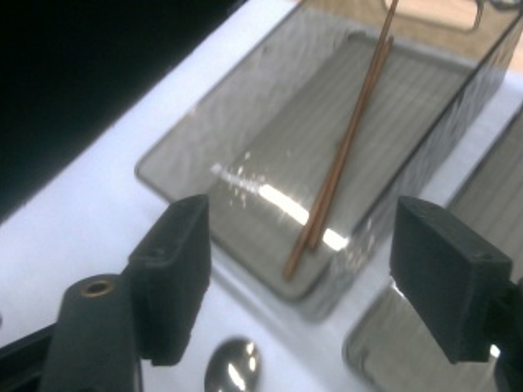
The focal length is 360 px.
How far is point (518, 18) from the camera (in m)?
0.223
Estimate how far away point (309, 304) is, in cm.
19.6
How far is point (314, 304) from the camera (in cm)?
20.4
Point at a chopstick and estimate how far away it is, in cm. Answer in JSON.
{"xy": [309, 237], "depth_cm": 26.6}
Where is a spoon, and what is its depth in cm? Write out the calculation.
Pixel: (232, 374)
Edges: (208, 365), (259, 365)
Apparent size = 259 − 208 = 51 px
Physical size ≈ 3.6 cm
Distance = focal length × physical size ÷ apparent size = 360 × 3.6 ÷ 51 = 25.4 cm
